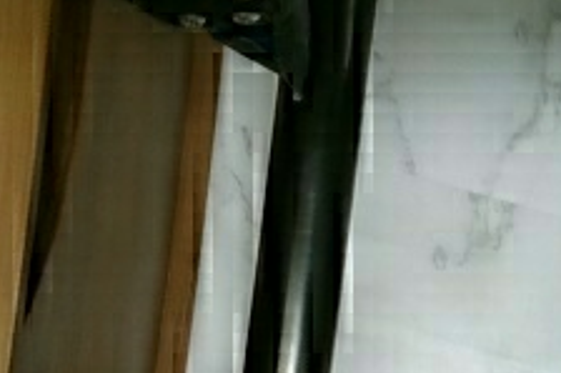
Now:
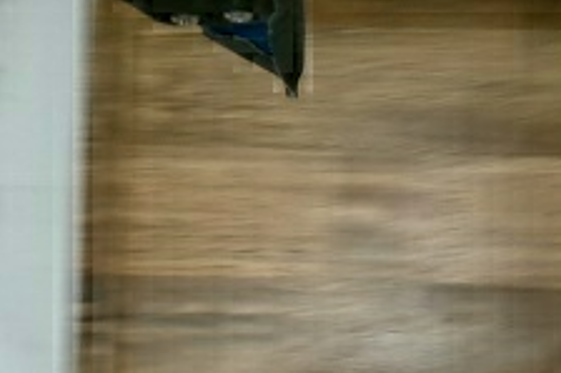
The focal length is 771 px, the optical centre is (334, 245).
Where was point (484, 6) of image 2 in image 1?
out of view
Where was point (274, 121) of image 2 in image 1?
out of view
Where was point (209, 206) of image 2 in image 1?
out of view
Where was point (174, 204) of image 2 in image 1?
out of view
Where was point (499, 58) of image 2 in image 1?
out of view
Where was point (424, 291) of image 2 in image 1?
out of view
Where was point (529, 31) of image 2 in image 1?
out of view
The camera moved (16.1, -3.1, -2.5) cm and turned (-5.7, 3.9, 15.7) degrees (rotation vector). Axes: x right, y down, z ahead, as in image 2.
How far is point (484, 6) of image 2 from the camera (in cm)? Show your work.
Same point in image 1: out of view, so can't triangulate
Depth by eye ≈ 26.0 cm
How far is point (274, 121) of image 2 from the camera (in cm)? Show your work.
Same point in image 1: out of view, so can't triangulate
Depth by eye ≈ 26.4 cm
